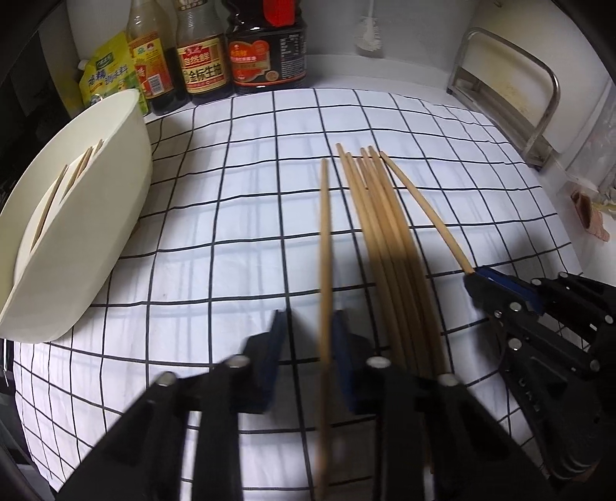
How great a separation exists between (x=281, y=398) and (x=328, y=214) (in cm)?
12.1

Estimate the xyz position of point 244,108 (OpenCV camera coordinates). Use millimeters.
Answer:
(-69, -164, 214)

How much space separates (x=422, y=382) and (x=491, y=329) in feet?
0.341

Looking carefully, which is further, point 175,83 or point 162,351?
point 175,83

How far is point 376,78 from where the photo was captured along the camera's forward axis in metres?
0.300

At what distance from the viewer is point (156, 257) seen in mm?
145

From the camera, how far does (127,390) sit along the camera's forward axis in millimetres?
102

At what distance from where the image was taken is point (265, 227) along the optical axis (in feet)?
0.514

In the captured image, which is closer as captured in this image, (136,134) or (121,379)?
(121,379)

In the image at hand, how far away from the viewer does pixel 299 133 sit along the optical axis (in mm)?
205

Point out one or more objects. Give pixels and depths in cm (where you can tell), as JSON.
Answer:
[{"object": "black clamp", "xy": [477, 278], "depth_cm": 12.4}, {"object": "cream oval bowl", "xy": [96, 231]}, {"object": "yellow pouch", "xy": [104, 73]}, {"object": "checked cloth", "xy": [231, 231], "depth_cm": 15.5}, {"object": "metal rack", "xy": [512, 96]}]

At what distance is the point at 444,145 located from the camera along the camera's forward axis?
0.666 feet

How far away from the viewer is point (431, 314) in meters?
0.128

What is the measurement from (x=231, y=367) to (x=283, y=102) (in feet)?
0.822

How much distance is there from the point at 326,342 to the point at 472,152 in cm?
25.6

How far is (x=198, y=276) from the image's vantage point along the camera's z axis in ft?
0.459

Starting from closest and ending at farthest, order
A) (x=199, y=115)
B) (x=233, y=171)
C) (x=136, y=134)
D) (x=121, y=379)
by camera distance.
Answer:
(x=121, y=379) < (x=136, y=134) < (x=233, y=171) < (x=199, y=115)

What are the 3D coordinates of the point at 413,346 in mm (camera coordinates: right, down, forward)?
(62, 51, 120)
